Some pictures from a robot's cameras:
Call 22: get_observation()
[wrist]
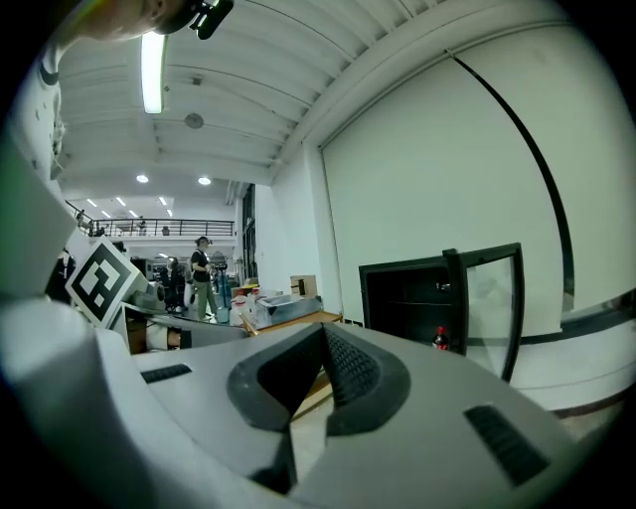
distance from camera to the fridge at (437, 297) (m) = 0.6
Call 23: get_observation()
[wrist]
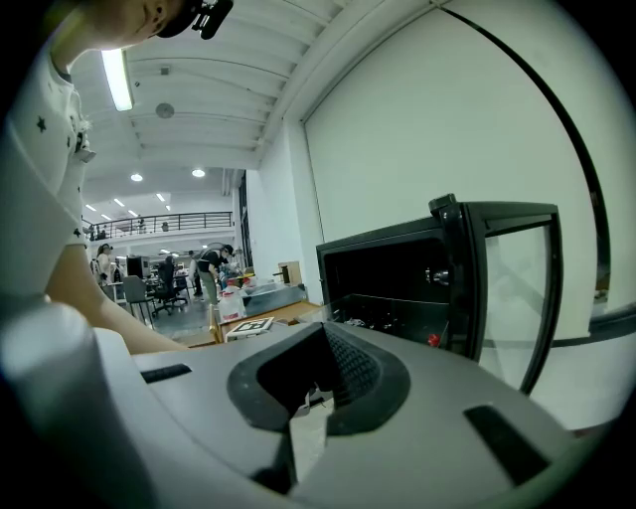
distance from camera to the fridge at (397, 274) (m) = 0.5
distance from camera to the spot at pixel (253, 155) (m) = 2.2
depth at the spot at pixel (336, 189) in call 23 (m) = 1.2
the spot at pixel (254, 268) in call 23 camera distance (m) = 3.1
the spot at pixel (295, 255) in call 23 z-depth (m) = 1.4
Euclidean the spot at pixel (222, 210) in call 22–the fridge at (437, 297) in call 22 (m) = 7.4
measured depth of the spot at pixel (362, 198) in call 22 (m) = 1.3
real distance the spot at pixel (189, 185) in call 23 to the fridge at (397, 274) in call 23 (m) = 7.8
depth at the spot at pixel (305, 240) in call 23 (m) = 1.3
